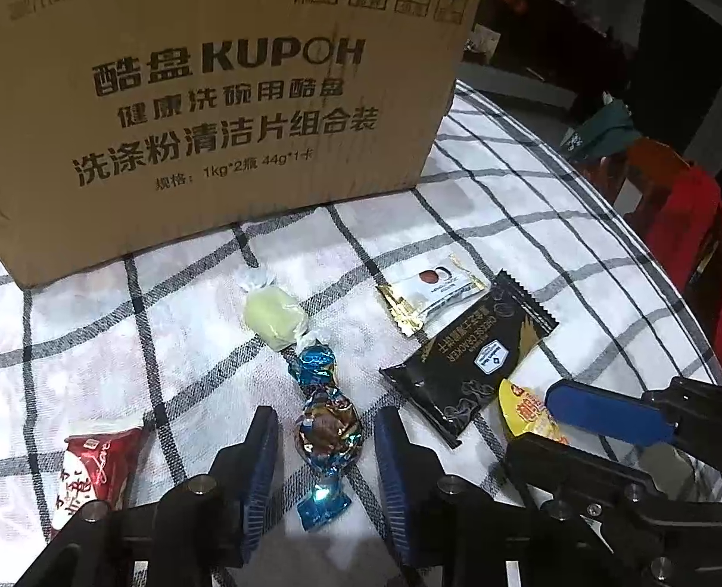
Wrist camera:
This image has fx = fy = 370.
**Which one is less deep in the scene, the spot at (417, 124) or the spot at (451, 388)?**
spot at (451, 388)

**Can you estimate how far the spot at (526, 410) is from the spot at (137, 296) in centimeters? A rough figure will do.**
17

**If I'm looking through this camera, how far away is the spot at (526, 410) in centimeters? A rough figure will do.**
13

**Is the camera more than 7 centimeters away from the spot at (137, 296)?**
Yes.

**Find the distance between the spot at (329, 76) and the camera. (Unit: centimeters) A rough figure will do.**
13

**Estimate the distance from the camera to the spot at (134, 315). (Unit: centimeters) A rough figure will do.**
13

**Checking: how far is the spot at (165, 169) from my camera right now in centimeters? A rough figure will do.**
13

